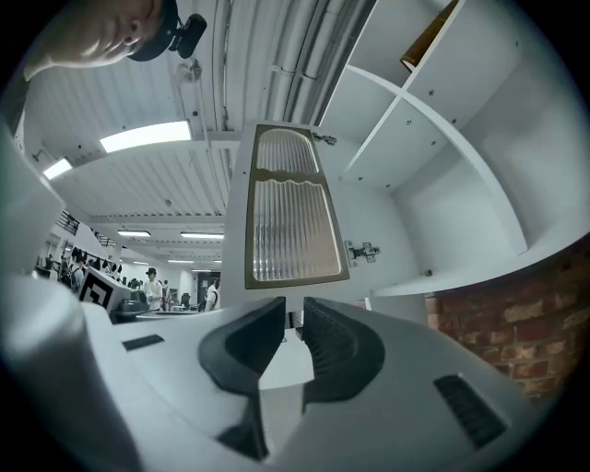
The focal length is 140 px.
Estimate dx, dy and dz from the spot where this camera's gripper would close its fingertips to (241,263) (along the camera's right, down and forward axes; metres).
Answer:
(-0.092, 0.004, 0.140)

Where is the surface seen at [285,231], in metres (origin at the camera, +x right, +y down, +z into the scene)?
(-0.020, -0.001, 0.292)

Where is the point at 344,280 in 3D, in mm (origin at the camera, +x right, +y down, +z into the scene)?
(103, 101, 272)

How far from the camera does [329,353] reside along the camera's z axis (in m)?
0.069

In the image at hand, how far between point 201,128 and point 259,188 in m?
1.717

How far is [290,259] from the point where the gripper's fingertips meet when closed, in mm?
163

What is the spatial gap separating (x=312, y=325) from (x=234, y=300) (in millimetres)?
176

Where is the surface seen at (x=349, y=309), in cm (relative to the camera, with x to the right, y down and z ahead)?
(3.7, 5.2, 8.3)

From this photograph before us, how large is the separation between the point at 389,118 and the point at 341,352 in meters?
0.371

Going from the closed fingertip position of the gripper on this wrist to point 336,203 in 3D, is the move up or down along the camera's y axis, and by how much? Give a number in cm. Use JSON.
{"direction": "up", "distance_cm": 12.9}

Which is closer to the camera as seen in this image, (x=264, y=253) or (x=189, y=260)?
(x=264, y=253)

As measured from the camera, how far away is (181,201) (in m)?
2.222

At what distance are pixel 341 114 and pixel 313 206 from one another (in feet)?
1.443

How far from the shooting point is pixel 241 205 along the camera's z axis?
29.6 cm

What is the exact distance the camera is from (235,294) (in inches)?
8.67

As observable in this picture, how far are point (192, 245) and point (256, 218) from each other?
12.710 feet

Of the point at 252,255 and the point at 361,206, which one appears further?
the point at 361,206

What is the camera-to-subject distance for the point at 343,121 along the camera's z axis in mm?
465

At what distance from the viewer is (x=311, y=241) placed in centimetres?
29.6

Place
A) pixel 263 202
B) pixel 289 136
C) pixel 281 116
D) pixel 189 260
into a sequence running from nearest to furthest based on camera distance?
pixel 263 202
pixel 289 136
pixel 281 116
pixel 189 260

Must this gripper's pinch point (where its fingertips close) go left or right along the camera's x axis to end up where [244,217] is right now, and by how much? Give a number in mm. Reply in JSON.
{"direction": "left", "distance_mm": 99}

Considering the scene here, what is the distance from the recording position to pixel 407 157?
29.1cm

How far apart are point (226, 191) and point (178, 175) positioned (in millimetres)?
807

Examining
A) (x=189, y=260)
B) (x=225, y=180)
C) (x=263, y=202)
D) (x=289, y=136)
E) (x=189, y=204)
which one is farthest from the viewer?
(x=189, y=260)

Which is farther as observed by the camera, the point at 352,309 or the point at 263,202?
the point at 263,202

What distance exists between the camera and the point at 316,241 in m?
0.298

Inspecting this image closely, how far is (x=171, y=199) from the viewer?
2.121 metres
